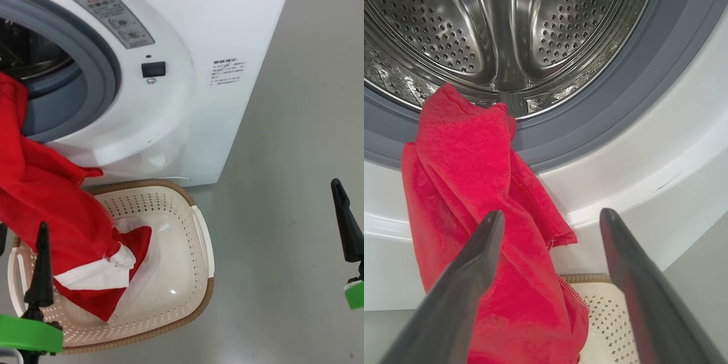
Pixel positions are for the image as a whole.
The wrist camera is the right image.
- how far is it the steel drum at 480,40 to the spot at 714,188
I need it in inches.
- 16.7 in.
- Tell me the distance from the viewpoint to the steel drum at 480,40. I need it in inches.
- 16.8 in.
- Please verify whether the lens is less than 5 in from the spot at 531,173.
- No.
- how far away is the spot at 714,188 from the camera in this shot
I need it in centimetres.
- 23.9 cm.
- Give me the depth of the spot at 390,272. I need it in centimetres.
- 28.8 cm.
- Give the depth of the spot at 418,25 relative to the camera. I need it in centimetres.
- 39.7 cm.
